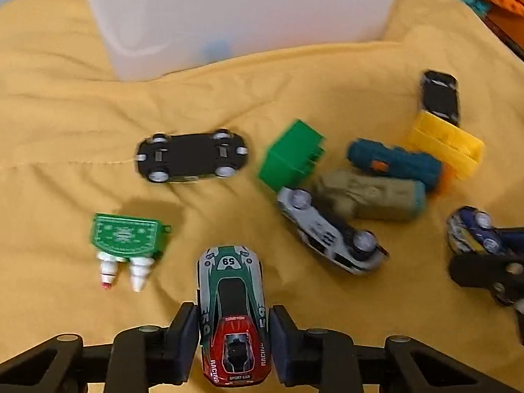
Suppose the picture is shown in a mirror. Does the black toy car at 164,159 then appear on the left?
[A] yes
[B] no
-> [B]
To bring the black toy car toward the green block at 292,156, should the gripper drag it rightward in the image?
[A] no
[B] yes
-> [B]
